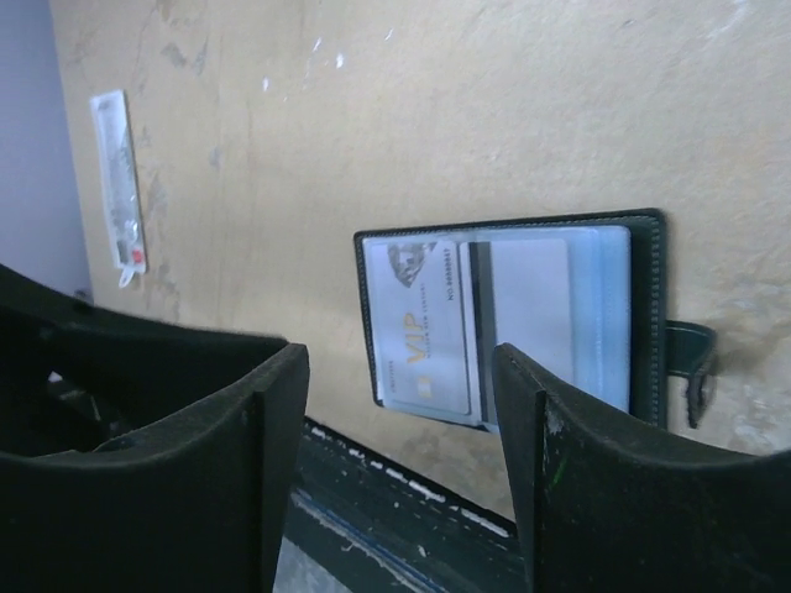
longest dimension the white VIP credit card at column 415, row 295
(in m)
0.090 meters.

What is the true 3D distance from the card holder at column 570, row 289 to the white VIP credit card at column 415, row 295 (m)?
0.083 meters.

